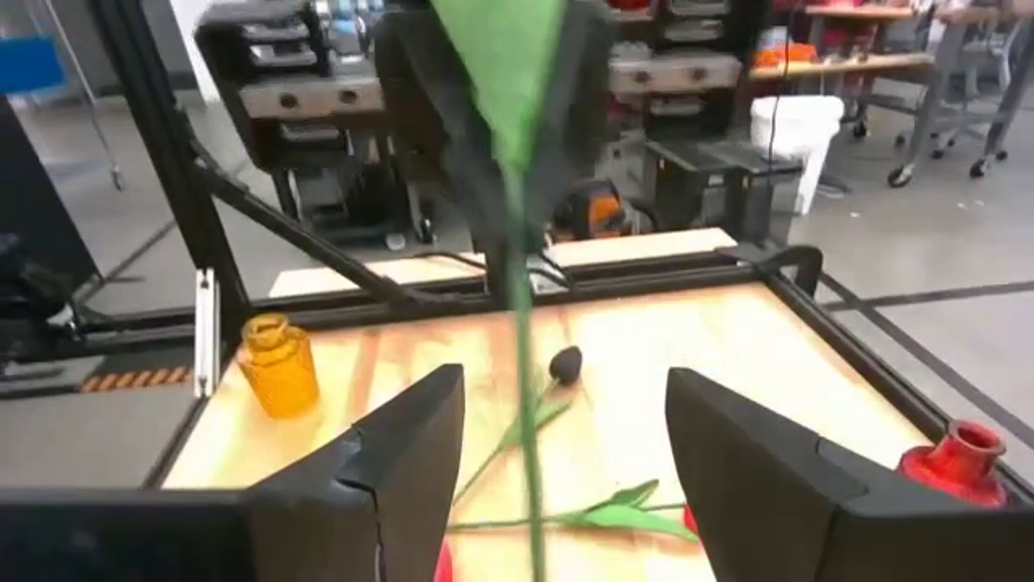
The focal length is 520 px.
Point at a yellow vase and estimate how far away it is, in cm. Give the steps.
Pixel: (275, 361)
Edges: (267, 313), (286, 417)
Span in pixels = sqrt((286 - 267)^2 + (417 - 313)^2) = 106 px
Physical span ≈ 11.2 cm
Distance = focal length * physical span / span in pixels = 520 * 11.2 / 106 = 54.9 cm
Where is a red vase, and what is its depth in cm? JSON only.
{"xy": [954, 466], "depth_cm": 33.2}
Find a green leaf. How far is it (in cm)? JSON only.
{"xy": [611, 516], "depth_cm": 42.0}
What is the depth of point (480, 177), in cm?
13.4
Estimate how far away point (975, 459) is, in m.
0.323
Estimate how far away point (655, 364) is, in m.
0.603
